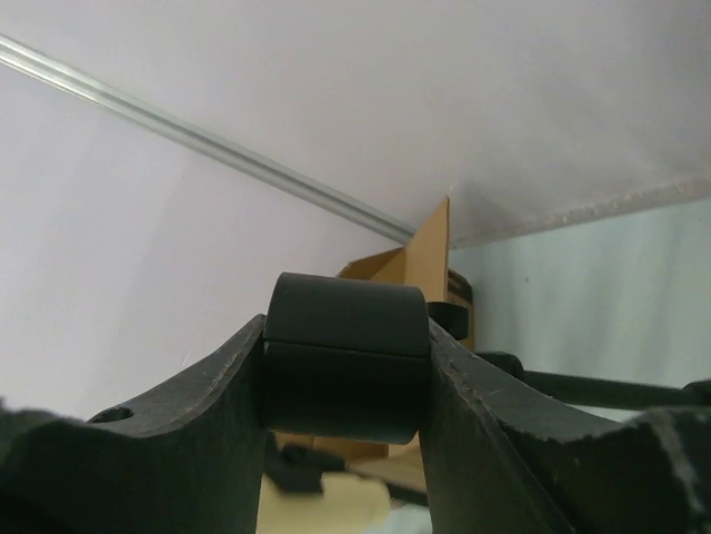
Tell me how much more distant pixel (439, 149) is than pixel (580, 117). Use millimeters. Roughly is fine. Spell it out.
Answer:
one hundred thirty-seven millimetres
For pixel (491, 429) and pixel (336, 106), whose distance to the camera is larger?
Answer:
pixel (336, 106)
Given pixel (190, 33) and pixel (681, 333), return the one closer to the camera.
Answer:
pixel (681, 333)
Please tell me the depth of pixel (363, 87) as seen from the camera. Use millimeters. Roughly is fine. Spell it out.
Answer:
four hundred eighty-six millimetres
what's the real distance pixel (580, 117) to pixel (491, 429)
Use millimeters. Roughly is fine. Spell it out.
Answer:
four hundred seventeen millimetres
